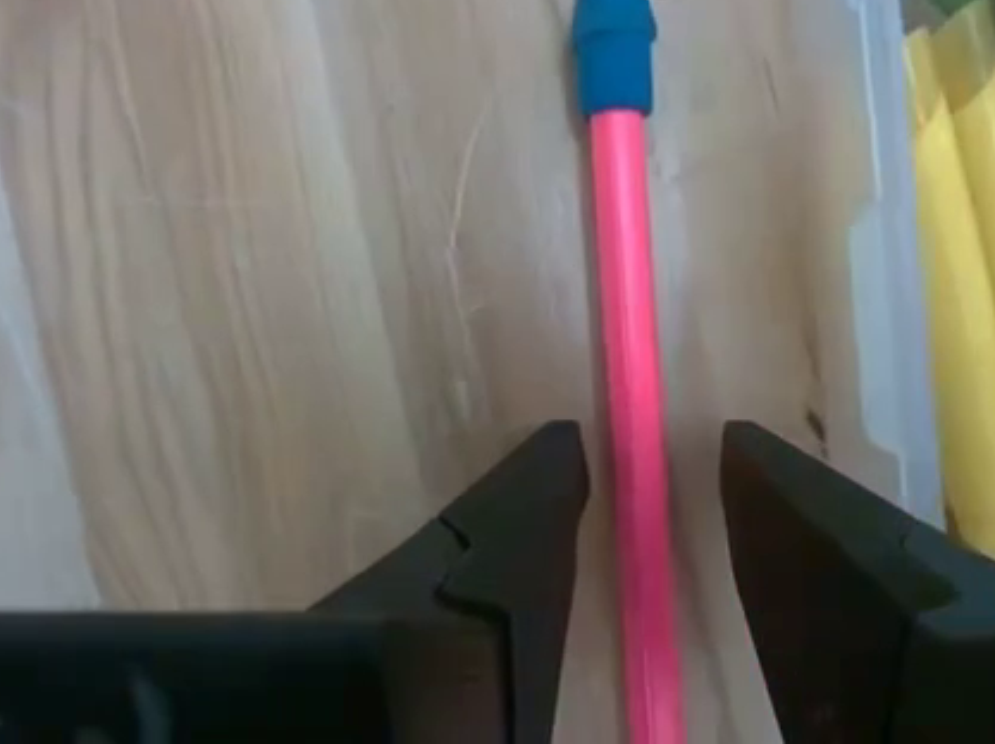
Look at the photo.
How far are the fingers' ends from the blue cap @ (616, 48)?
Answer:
5.4 centimeters.
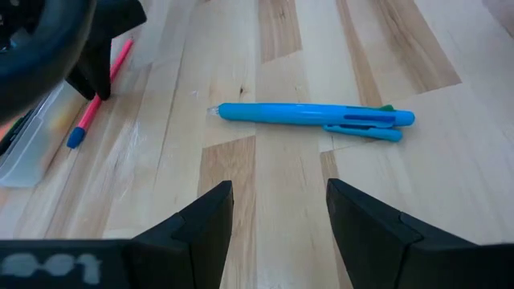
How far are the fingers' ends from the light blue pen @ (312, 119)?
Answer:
7.3 centimeters.
